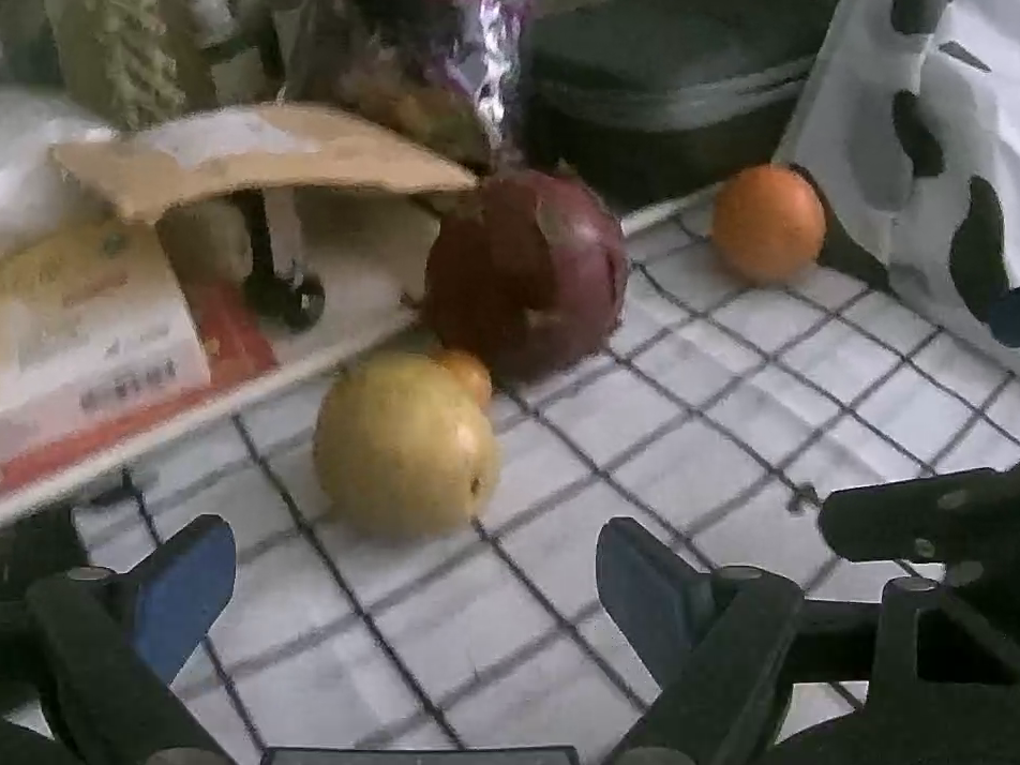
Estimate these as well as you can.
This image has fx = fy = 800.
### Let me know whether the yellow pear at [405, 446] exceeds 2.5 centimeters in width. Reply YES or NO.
YES

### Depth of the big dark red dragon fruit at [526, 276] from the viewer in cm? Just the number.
26.6

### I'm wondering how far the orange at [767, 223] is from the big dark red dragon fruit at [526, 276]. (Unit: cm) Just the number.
12.6

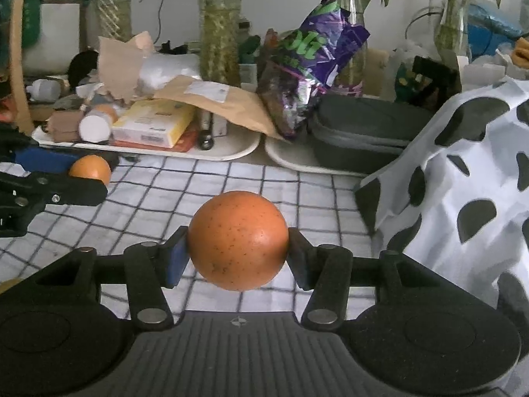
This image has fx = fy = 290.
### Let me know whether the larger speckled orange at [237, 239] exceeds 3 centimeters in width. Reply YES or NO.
YES

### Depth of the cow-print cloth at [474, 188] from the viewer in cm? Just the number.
21.2

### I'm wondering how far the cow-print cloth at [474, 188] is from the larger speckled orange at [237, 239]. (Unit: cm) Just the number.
25.1

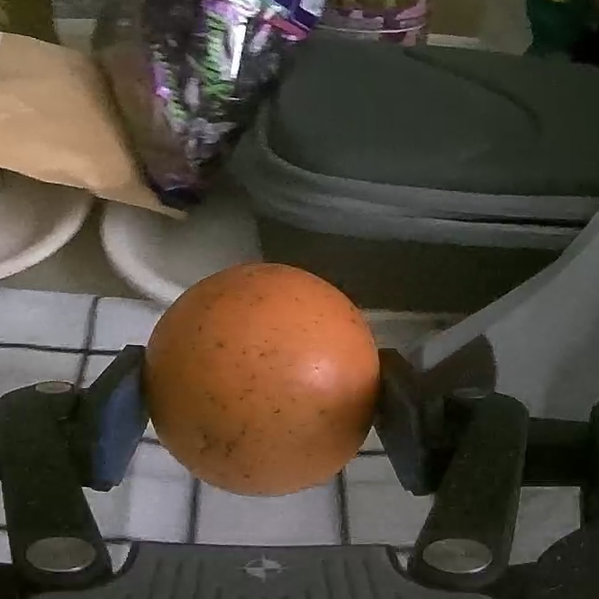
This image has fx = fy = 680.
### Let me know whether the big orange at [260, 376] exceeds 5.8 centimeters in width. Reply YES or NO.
NO

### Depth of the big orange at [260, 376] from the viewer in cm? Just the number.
11.2

